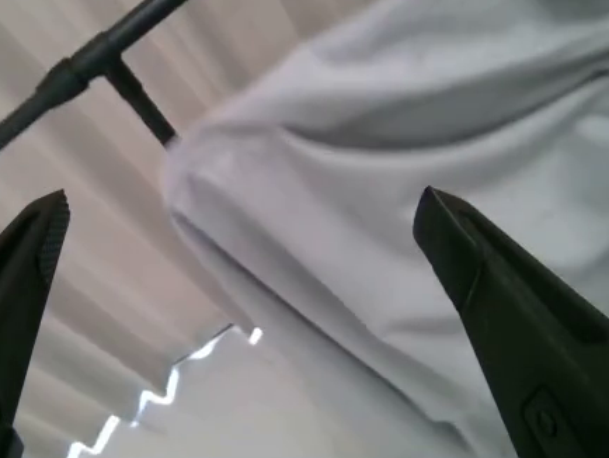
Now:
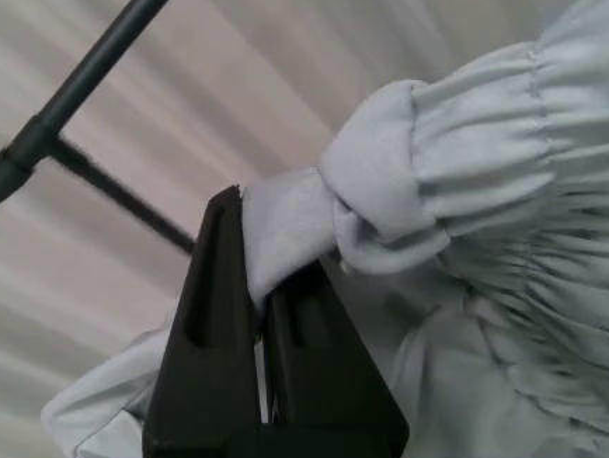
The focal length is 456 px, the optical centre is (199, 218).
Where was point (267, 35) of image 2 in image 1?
[314, 26]
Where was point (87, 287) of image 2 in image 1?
[90, 235]
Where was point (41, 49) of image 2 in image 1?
out of view
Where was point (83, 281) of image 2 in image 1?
[87, 228]
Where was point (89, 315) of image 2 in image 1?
[85, 262]
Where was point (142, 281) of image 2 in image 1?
[143, 241]
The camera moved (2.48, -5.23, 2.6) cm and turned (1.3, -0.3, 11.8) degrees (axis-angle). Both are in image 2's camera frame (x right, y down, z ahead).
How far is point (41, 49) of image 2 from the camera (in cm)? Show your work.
Same point in image 1: out of view, so can't triangulate
Estimated depth ≈ 90.8 cm
